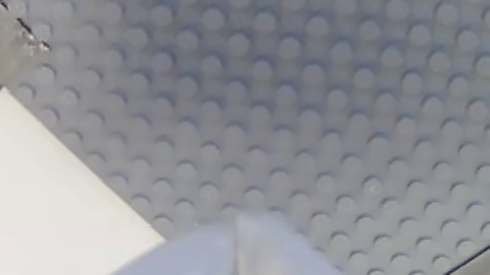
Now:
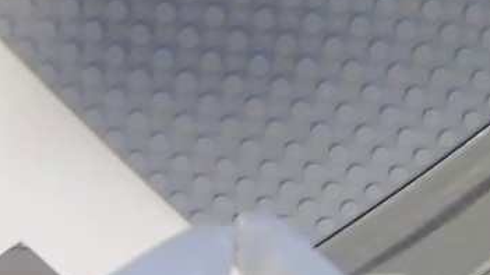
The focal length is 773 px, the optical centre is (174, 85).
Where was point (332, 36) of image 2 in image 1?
[377, 137]
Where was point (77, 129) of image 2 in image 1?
[125, 214]
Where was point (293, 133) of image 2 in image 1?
[337, 225]
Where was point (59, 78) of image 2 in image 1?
[106, 169]
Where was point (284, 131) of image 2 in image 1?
[327, 224]
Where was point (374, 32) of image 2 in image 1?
[420, 132]
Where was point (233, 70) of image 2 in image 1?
[278, 167]
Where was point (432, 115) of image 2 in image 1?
[474, 209]
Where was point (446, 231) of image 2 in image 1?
out of view
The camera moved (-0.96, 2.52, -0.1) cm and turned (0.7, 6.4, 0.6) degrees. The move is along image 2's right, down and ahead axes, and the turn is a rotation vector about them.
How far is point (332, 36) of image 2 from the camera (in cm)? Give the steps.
In image 1: (377, 137)
Lens distortion: too large to triangulate
Estimated depth ≈ 17.7 cm
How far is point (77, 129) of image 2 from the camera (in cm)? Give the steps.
In image 1: (125, 214)
Lens distortion: small
With the camera's turn undone = (125, 214) rotated by (-0.7, -6.4, -0.6) degrees = (39, 227)
Disparity in y = 227 - 129 = 98 px
Pixels from centre = 227 - 85 = 142 px
Depth = (focal length * move down - pixels from centre * move ahead) / disparity = (773 * 2.52 - 142 * (-0.1)) / 98 = (1947.96 - (-14.2)) / 98 = 1962.16 / 98 = 20.0 cm
